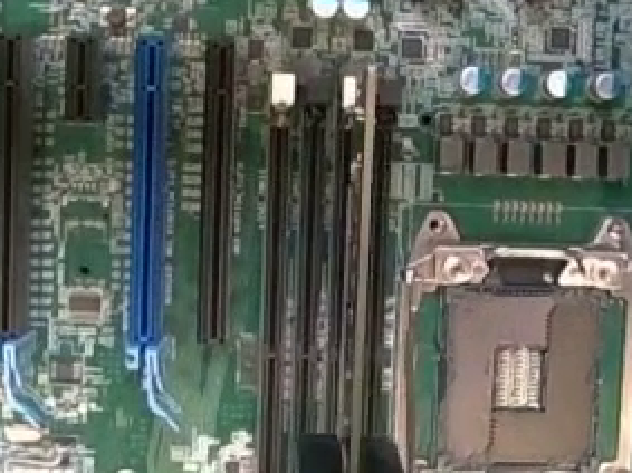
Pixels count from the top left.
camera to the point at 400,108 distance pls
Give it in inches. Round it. 11 in
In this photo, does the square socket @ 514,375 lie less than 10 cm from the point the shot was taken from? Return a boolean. false
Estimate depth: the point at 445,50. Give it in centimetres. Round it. 27 cm
